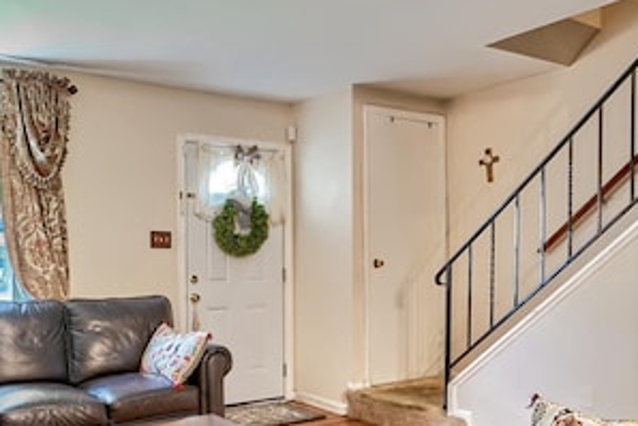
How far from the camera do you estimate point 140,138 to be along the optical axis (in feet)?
14.1

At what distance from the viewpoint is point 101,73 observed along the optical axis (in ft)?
13.4

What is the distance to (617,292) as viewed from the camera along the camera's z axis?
3.33m

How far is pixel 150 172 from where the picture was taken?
14.3 feet

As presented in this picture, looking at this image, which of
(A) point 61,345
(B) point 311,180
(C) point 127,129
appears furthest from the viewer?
(B) point 311,180

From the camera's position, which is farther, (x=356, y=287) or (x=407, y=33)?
(x=356, y=287)

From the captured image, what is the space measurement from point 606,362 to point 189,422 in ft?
6.92

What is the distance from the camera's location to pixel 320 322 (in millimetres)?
4826

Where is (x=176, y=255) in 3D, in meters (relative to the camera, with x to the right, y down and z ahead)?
(-1.06, 0.32, 4.44)

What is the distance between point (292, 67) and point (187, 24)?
3.36ft

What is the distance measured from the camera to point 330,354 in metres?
4.73

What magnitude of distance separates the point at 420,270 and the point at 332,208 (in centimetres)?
89

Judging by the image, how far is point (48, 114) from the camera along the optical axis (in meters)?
3.76

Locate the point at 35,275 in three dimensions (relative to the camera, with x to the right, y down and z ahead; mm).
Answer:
(-1801, 391, 3666)

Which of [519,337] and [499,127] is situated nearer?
[519,337]

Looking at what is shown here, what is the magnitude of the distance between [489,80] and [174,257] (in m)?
2.60

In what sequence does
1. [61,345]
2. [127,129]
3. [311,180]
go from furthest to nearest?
[311,180] → [127,129] → [61,345]

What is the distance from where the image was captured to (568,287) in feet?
11.5

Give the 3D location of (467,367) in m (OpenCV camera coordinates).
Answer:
(0.87, 0.95, 3.94)

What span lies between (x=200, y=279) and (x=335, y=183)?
125 centimetres

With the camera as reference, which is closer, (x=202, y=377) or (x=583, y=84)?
(x=202, y=377)

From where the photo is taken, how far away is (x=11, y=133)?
3.65 meters

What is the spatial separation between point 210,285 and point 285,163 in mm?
1199
